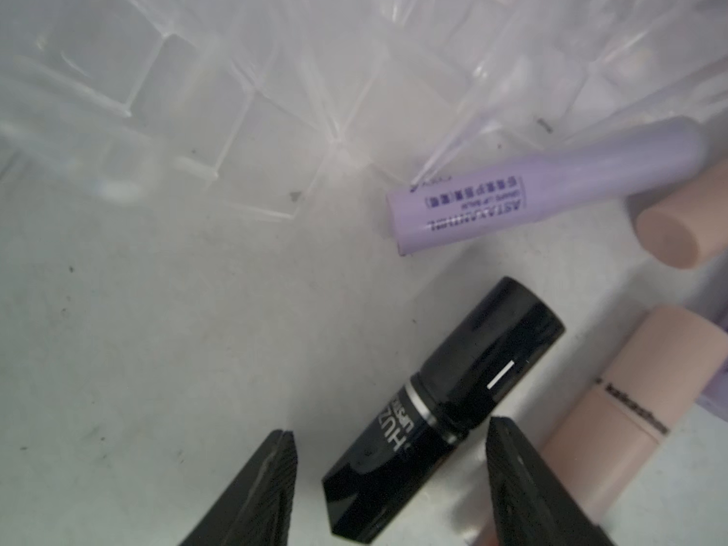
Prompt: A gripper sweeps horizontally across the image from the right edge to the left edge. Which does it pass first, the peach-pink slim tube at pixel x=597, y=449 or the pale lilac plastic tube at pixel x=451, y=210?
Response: the peach-pink slim tube

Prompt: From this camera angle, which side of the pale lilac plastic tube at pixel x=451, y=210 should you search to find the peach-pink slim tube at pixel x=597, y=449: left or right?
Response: right

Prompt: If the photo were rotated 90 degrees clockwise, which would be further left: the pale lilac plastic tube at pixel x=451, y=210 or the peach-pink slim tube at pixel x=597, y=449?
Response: the peach-pink slim tube

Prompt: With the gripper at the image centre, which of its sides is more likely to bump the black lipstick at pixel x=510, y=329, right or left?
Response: right

